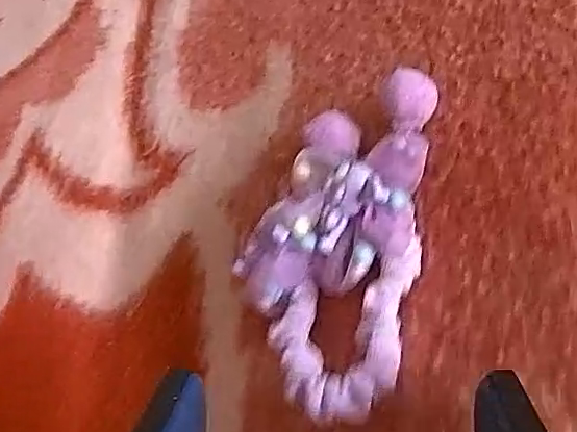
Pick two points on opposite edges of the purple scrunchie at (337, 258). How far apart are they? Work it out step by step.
Physical size ≈ 4.4 cm
Edge pixels: (259, 222), (422, 256)
Size in pixels = √((422 − 259)² + (256 − 222)²) = 167 px
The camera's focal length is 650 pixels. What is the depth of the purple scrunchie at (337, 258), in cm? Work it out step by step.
Distance from the camera = focal length × physical size / size in pixels = 650 × 4.4 / 167 = 17.1 cm
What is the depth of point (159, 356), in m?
0.214
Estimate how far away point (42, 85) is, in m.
0.325
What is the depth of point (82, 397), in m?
0.222
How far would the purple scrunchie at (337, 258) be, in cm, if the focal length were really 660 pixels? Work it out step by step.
Distance from the camera = focal length × physical size / size in pixels = 660 × 4.4 / 167 = 17.4 cm
